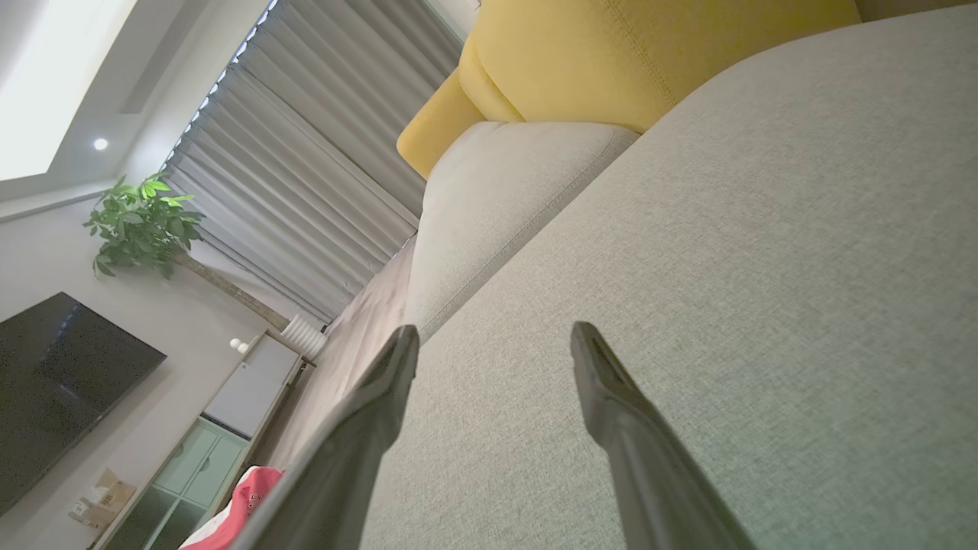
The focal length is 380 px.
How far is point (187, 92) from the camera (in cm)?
305.4
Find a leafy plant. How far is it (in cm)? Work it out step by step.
Location: (142, 226)
Opposite edges: (141, 267), (144, 180)
Size in the image = √((144 − 141)² + (267 − 180)²) = 87 px
Real size ≈ 66.1 cm
Distance = focal length × real size ÷ size in the image = 380 × 66.1 ÷ 87 = 288.7 cm
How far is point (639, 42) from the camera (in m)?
0.495
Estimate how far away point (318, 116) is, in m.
3.281
